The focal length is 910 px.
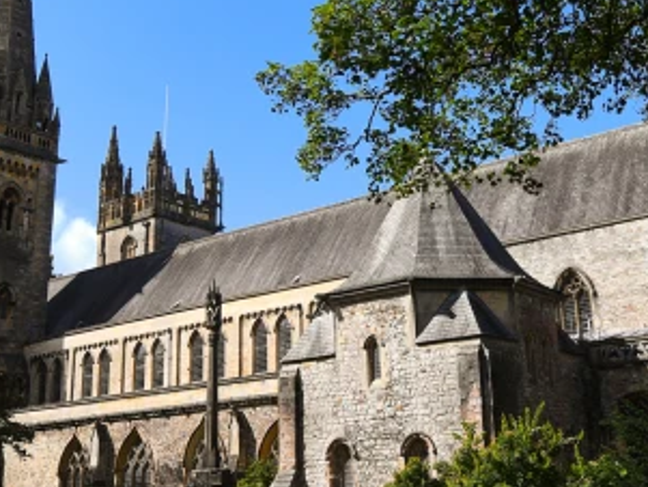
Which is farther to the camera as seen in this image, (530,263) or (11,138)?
(11,138)

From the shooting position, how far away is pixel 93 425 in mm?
32807

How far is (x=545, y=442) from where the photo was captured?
1540cm

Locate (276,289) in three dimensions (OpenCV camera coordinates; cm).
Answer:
(-185, 186, 3716)

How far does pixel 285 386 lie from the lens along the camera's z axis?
22.6 m

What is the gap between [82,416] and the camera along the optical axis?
111 ft

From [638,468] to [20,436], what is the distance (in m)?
19.3

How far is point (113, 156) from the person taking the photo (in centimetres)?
6524

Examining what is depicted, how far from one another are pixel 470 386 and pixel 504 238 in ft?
41.6

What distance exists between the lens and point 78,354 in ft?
151

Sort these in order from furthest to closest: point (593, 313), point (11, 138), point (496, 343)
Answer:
point (11, 138) → point (593, 313) → point (496, 343)

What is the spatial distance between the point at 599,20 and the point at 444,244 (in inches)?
473

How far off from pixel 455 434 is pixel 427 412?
1703 millimetres

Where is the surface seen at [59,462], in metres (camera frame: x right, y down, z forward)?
(-9.34, 7.81, 34.13)

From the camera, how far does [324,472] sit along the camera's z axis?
21341mm

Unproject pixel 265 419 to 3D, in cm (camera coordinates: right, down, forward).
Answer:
(-173, 538, 2839)

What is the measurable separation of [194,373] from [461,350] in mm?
22329

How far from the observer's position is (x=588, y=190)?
2977cm

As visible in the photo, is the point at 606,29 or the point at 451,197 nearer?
the point at 606,29

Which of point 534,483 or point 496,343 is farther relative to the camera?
point 496,343

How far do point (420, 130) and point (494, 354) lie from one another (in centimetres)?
987

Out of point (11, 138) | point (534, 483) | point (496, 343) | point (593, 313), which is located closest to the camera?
point (534, 483)

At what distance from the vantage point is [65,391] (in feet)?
151
